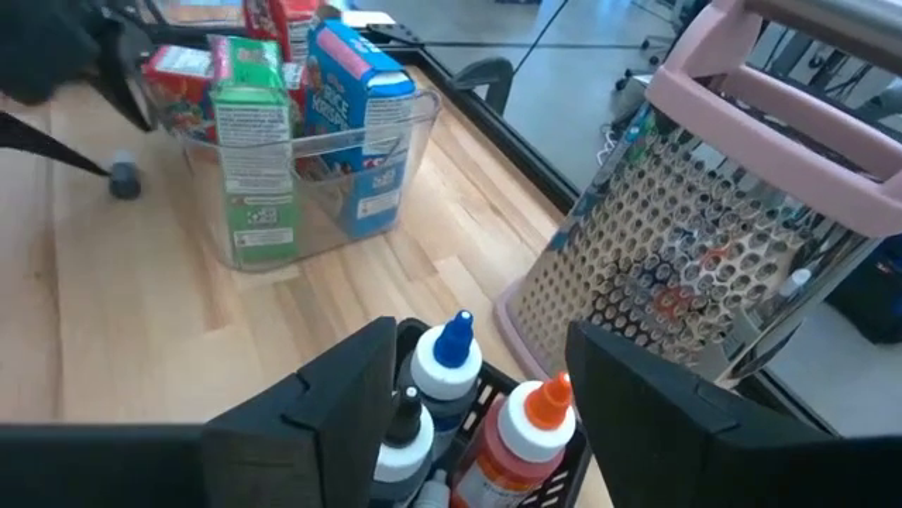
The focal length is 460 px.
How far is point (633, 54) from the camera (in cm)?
370.1
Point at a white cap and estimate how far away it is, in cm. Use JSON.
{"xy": [533, 443], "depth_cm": 16.6}
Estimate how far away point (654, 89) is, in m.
0.203
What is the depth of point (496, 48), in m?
3.098
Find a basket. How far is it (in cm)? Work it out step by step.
Location: (336, 209)
Opposite edges: (197, 206), (418, 167)
Apparent size = √((418 - 197)² + (206 - 167)²) = 224 px
Real size ≈ 14.5 cm
Distance from the camera = focal length × real size / apparent size = 460 × 14.5 / 224 = 29.8 cm
